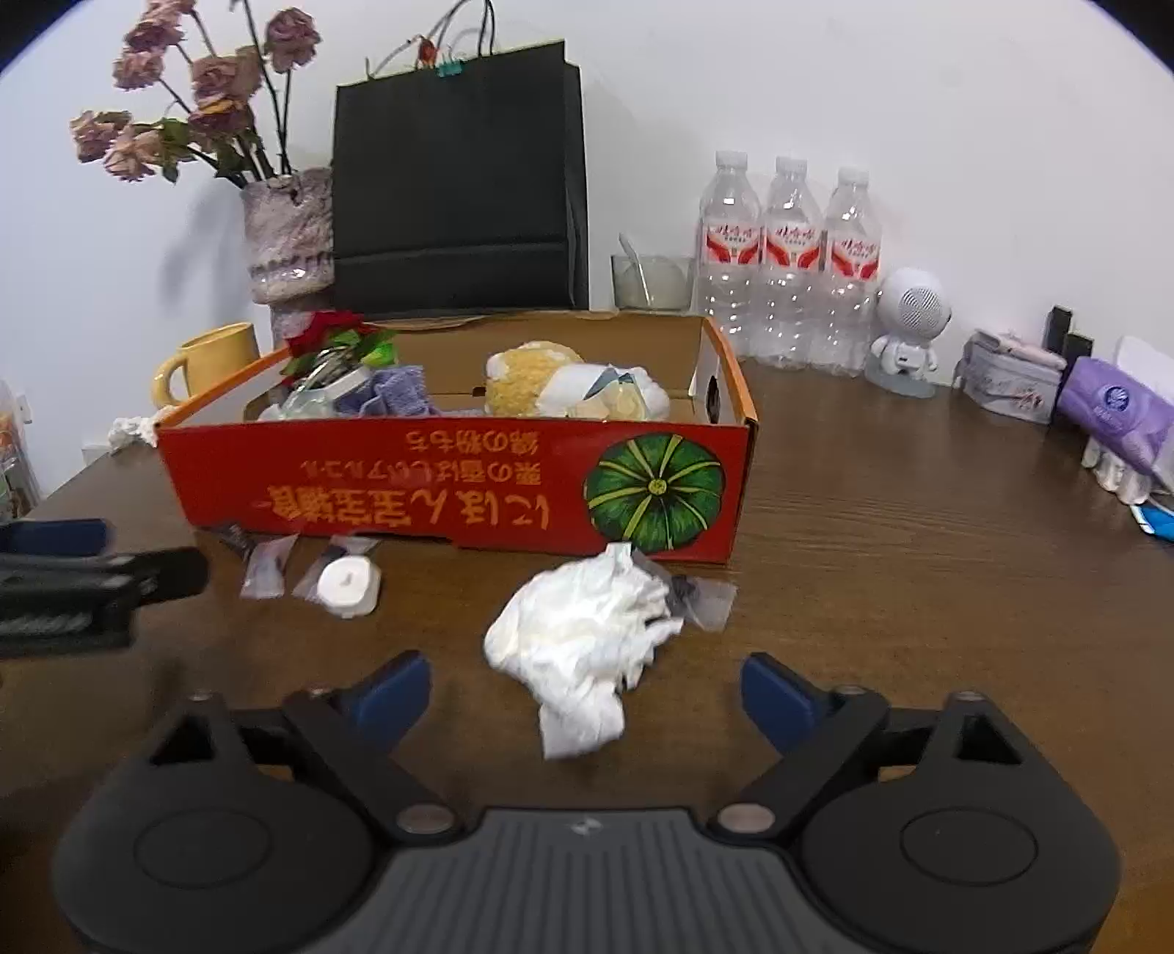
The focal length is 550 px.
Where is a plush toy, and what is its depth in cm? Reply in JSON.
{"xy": [540, 379], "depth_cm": 33.5}
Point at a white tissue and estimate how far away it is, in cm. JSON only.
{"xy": [577, 634], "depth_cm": 17.6}
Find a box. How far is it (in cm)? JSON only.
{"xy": [544, 485], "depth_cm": 23.7}
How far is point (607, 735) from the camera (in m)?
0.164
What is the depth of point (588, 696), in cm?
16.7
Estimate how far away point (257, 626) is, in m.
0.215
